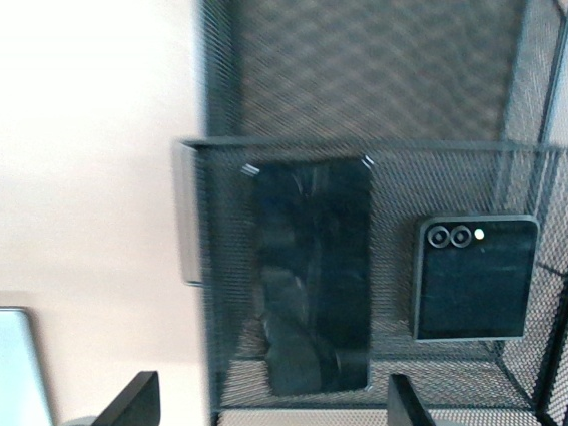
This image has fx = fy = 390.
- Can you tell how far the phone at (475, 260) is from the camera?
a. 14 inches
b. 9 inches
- b
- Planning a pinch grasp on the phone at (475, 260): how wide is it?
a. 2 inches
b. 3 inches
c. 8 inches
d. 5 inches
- b
